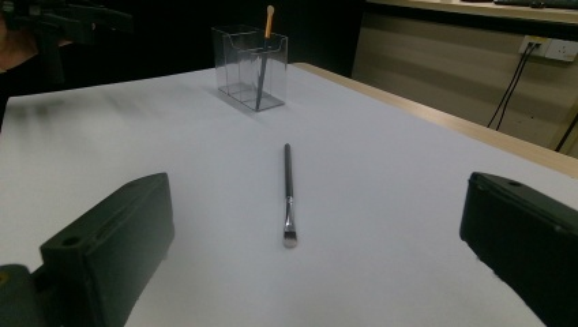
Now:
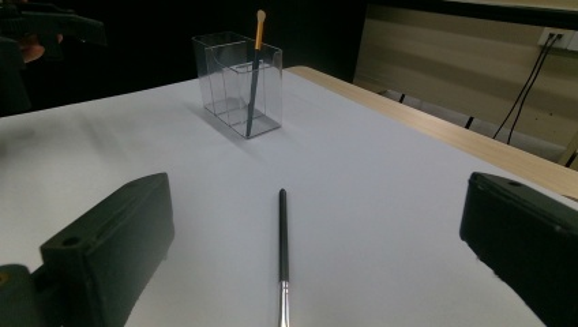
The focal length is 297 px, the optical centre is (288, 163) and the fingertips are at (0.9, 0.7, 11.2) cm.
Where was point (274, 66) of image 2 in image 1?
[281, 51]
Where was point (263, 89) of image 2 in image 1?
[270, 75]
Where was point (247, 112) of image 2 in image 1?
[256, 92]
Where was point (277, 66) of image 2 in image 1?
[283, 51]
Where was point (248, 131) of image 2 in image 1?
[257, 106]
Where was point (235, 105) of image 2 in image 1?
[246, 87]
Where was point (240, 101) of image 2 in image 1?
[251, 85]
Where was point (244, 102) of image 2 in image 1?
[254, 86]
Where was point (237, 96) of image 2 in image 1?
[248, 82]
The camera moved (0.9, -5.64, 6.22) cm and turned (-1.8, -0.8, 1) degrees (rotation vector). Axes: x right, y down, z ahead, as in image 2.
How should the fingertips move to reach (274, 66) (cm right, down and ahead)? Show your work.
Match in image 1: (281, 51)
Lens distortion: small
Corrected for the turn = (281, 51) rotated by (1.8, 0.8, -1) degrees = (283, 40)
Disparity in y = 40 - 66 = -26 px
Pixels from centre = 40 - 163 = -123 px
Depth = (focal length × move down - pixels from centre × move ahead) / disparity = (297 × (-5.64) - (-123) × 6.22) / (-26) = (-1675.08 - (-765.06)) / (-26) = -910.02 / (-26) = 35.0 cm
Right of the camera = (x - centre x) × depth / focal length = (274 - 288) × 35.0 / 297 = -1.6 cm
Down from the camera = (y - centre y) × depth / focal length = (66 - 163) × 35.0 / 297 = -11.4 cm
From the fingertips = (right, down, depth) - fingertips = (-1.6, -11.4, 35.0) - (0.9, 0.7, 11.2) = (-2.5, -12.1, 23.8) cm
Would closing now pinch that exact spot? no
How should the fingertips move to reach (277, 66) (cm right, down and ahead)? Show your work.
Match in image 1: (283, 51)
Lens distortion: small
Corrected for the turn = (283, 51) rotated by (1.8, 0.8, -1) degrees = (285, 40)
Disparity in y = 40 - 66 = -26 px
Pixels from centre = 40 - 163 = -123 px
Depth = (focal length × move down - pixels from centre × move ahead) / disparity = (297 × (-5.64) - (-123) × 6.22) / (-26) = (-1675.08 - (-765.06)) / (-26) = -910.02 / (-26) = 35.0 cm
Right of the camera = (x - centre x) × depth / focal length = (277 - 288) × 35.0 / 297 = -1.3 cm
Down from the camera = (y - centre y) × depth / focal length = (66 - 163) × 35.0 / 297 = -11.4 cm
From the fingertips = (right, down, depth) - fingertips = (-1.3, -11.4, 35.0) - (0.9, 0.7, 11.2) = (-2.2, -12.1, 23.8) cm
Would closing now pinch that exact spot? no
